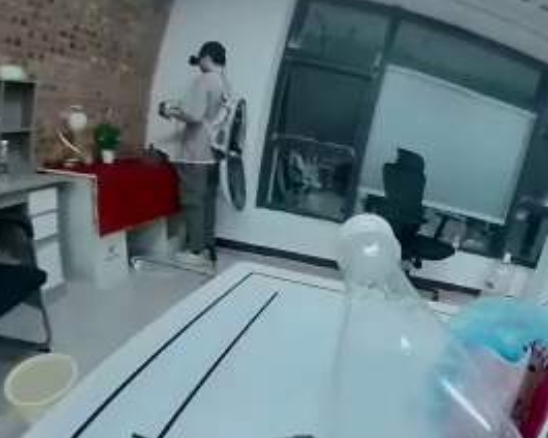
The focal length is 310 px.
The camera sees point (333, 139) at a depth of 3.06 m.
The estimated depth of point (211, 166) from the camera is 2.63 m.
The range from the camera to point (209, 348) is 0.40 m.
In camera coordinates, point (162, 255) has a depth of 2.86 m.
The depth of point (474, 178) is 2.69 m.
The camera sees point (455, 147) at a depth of 2.72 m.
